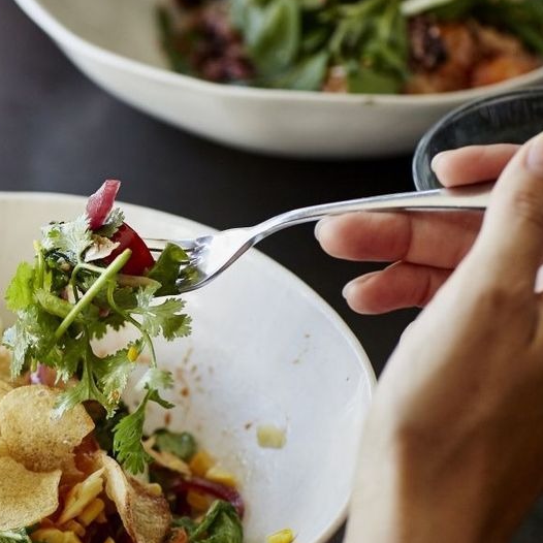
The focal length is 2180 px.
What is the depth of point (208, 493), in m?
0.674
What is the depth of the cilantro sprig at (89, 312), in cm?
65.2
